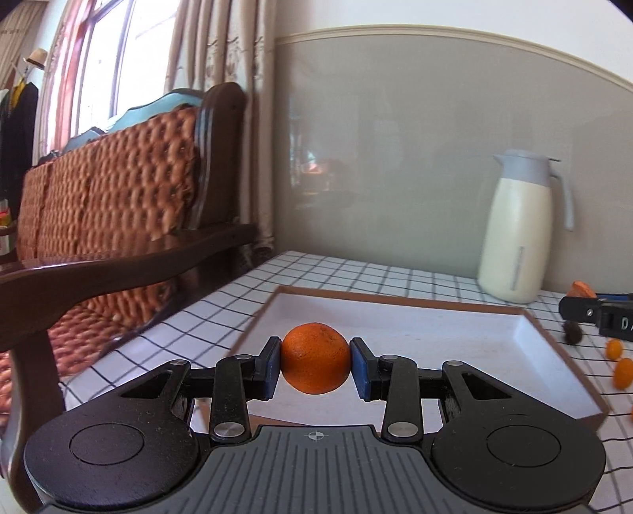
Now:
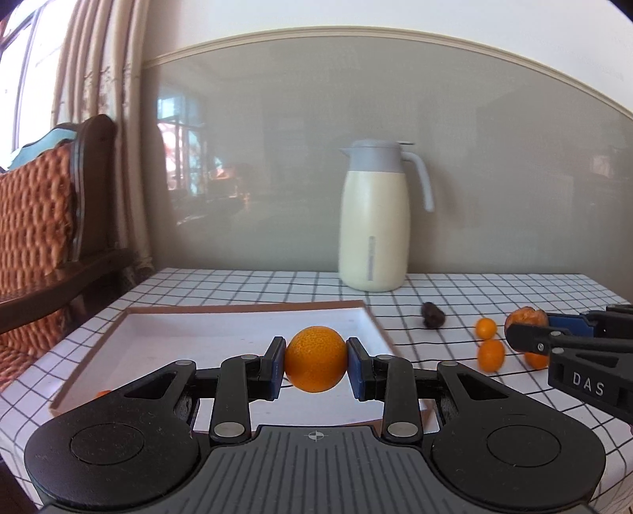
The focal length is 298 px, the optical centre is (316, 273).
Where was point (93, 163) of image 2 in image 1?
[222, 130]
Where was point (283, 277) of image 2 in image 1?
[423, 276]
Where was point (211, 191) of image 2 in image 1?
[350, 178]
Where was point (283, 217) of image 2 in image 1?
[424, 215]
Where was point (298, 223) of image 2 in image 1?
[439, 223]
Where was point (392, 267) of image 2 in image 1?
[533, 280]
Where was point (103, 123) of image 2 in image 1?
[234, 91]
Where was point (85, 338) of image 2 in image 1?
[211, 313]
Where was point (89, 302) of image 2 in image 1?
[203, 275]
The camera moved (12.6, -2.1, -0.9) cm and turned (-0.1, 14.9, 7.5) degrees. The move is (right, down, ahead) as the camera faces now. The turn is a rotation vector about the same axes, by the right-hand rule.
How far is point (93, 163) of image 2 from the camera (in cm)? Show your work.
Same point in image 1: (222, 130)
Lens distortion: too large to triangulate
Estimated depth ~ 49.7 cm
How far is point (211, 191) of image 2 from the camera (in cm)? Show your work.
Same point in image 1: (350, 178)
Lens distortion: too large to triangulate
Estimated depth ~ 64.6 cm
